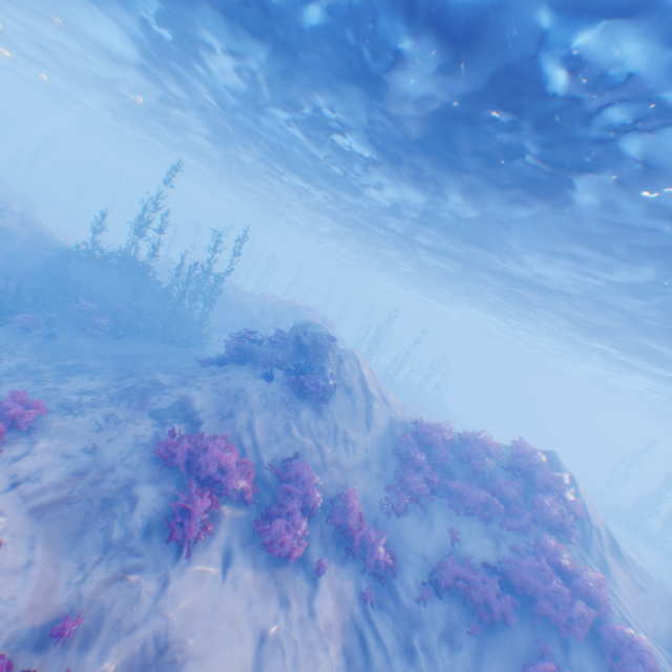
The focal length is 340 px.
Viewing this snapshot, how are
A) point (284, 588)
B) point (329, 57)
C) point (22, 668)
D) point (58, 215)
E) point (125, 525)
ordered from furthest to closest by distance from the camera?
point (58, 215) > point (329, 57) > point (284, 588) > point (125, 525) > point (22, 668)

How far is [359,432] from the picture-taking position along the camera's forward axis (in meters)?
12.5

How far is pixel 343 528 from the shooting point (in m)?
9.75

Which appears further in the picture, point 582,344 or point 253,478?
point 582,344

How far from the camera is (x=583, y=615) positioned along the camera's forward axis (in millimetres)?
8602

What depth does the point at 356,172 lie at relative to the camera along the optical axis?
18.0 m

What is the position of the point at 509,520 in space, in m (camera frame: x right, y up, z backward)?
(5.67, -6.02, -10.97)

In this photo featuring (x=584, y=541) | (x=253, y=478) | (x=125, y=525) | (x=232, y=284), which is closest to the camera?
(x=125, y=525)

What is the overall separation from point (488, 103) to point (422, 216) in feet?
34.4

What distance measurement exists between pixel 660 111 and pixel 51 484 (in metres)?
15.1

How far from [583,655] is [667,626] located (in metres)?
5.03

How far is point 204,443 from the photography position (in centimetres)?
918

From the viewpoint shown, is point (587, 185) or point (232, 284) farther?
point (232, 284)

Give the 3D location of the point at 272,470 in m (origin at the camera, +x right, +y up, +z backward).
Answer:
(-1.90, -4.03, -10.04)

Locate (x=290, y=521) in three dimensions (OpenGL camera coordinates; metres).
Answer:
(-1.17, -4.74, -8.59)

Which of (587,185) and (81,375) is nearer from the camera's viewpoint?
(587,185)

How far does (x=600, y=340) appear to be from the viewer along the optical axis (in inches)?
1024

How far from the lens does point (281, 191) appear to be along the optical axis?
3102 cm

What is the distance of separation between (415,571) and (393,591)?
3.09 ft

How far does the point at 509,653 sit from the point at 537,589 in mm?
1780

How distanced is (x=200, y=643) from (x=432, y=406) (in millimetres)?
37488

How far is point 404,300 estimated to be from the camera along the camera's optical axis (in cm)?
7256

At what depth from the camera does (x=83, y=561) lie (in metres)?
6.25
